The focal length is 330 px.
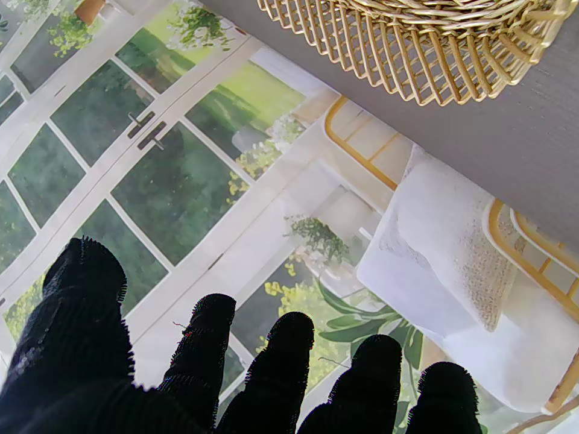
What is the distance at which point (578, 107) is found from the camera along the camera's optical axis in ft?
0.92

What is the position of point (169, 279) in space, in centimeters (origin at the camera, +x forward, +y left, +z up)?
(57.2, 21.9, -11.5)

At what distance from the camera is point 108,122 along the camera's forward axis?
672mm

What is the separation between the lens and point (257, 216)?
56.9 cm

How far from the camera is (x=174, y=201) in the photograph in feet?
1.98

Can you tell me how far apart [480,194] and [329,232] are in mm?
218

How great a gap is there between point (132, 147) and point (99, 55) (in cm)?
27.1

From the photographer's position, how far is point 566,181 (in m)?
0.36

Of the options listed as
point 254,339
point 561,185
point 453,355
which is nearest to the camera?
point 561,185

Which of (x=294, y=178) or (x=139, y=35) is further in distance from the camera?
(x=139, y=35)

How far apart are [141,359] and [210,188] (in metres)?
0.33

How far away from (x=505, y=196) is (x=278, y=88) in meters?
0.39

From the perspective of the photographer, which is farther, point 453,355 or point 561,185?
point 453,355

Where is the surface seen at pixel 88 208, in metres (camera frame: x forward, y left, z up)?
(0.634, 0.416, 0.017)

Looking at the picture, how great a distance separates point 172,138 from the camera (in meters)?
0.63

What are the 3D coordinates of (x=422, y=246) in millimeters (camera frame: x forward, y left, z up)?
(514, -191, -44)

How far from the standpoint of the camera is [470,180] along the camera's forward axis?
0.51m

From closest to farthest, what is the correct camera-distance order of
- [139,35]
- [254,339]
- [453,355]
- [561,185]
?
[561,185] → [453,355] → [254,339] → [139,35]

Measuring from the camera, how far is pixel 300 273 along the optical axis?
1.779 ft

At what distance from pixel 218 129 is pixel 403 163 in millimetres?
328

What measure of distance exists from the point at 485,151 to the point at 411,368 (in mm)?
307

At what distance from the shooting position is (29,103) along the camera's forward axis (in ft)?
2.42
